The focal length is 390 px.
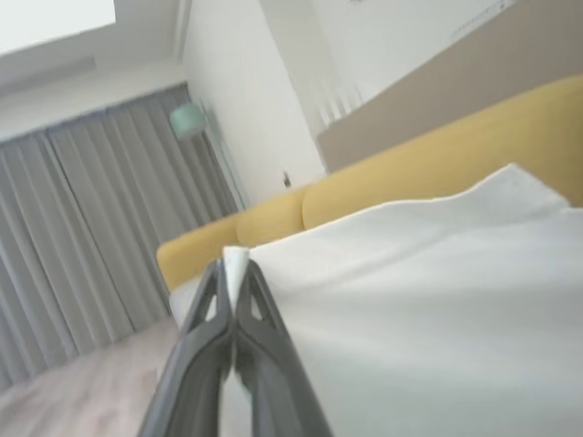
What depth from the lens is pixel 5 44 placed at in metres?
2.314

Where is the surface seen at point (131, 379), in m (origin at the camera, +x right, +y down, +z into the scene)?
(-0.920, 0.933, 2.063)

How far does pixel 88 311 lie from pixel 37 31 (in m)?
2.219

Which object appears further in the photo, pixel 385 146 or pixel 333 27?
pixel 333 27

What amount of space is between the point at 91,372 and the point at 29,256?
4.284 feet

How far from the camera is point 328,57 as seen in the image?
2008 mm

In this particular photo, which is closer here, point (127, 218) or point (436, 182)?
point (436, 182)

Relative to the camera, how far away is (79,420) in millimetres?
1689

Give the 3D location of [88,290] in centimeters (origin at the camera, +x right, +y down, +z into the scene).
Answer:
(-178.4, 63.1, 314.2)

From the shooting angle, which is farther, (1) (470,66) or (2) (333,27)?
(2) (333,27)

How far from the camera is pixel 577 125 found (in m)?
0.694

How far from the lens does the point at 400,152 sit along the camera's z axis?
3.591 feet

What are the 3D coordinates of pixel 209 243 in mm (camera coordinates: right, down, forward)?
(-580, 179, 2692)

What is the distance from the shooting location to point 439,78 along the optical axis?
3.999 feet

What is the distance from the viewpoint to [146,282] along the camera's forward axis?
3.335 metres

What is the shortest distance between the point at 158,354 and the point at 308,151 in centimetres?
156.5

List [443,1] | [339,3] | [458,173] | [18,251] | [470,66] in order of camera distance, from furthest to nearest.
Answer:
1. [18,251]
2. [339,3]
3. [443,1]
4. [470,66]
5. [458,173]

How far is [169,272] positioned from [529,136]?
7.689 feet

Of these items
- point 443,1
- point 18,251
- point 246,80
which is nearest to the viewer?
point 443,1

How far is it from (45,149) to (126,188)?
78.7 centimetres

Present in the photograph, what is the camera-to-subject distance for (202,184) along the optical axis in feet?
11.834

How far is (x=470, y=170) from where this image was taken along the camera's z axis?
0.847m

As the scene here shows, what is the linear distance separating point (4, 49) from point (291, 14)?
1975 millimetres
